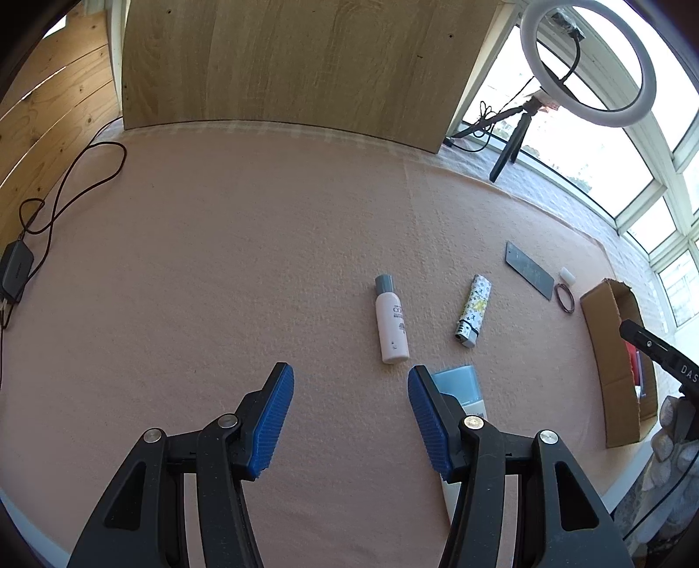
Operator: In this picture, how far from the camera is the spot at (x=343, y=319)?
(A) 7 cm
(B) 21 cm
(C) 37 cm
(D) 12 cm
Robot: B
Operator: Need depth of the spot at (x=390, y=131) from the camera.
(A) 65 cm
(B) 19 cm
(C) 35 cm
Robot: C
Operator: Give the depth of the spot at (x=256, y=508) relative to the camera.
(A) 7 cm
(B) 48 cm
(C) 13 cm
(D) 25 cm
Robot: C
